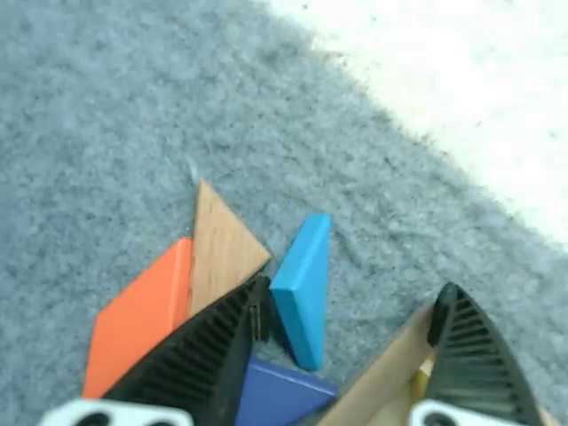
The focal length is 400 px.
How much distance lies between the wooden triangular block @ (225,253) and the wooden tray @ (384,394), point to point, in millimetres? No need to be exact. 62
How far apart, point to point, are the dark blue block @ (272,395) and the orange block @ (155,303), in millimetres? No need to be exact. 43
